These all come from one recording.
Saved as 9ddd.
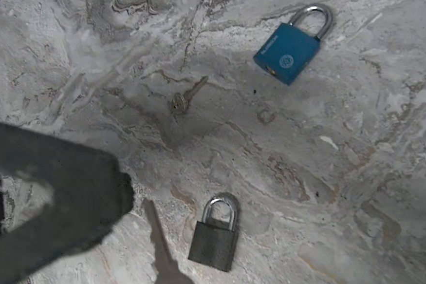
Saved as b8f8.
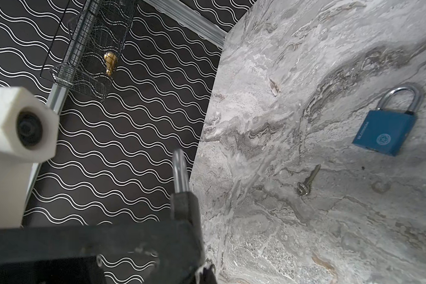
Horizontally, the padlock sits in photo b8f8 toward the right.
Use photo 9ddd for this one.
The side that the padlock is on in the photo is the right.
